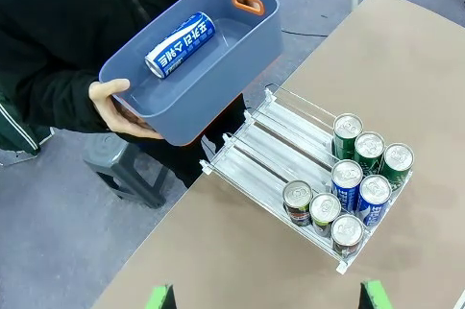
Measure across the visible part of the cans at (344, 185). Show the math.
Real size ≈ 4.5 cm
Endpoints: (331, 182), (358, 188)
Size in pixels = √((358 − 331)² + (188 − 182)²) = 28 px
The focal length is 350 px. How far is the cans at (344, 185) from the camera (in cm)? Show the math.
Distance = focal length × real size ÷ size in pixels = 350 × 4.5 ÷ 28 = 56.2 cm
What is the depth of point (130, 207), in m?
1.80
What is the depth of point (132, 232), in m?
1.74
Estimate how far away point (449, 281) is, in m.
0.58
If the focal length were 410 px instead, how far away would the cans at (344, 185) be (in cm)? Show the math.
Distance = focal length × real size ÷ size in pixels = 410 × 4.5 ÷ 28 = 65.9 cm
